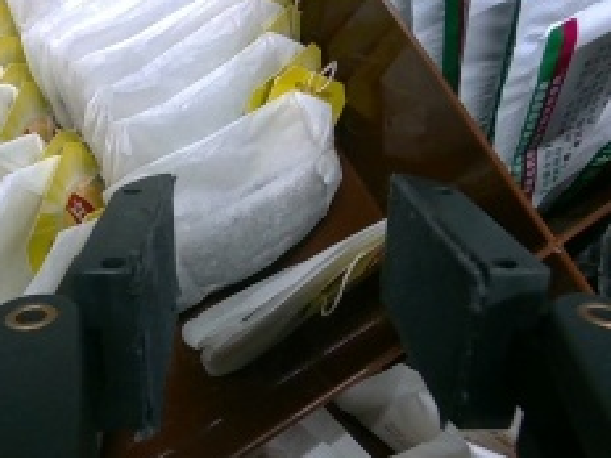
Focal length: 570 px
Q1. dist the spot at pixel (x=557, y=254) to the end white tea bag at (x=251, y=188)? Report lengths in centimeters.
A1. It's about 6.3 centimeters.

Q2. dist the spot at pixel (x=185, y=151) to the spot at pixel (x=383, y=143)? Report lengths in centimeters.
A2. It's about 4.9 centimeters.

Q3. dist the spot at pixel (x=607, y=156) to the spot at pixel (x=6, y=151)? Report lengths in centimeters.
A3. It's about 13.0 centimeters.

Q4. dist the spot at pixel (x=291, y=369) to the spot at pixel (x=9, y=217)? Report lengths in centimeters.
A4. It's about 6.7 centimeters.

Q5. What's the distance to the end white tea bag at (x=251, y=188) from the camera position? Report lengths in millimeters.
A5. Estimated at 129 millimeters.

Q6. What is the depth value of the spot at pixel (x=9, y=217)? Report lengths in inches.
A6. The depth is 4.1 inches.

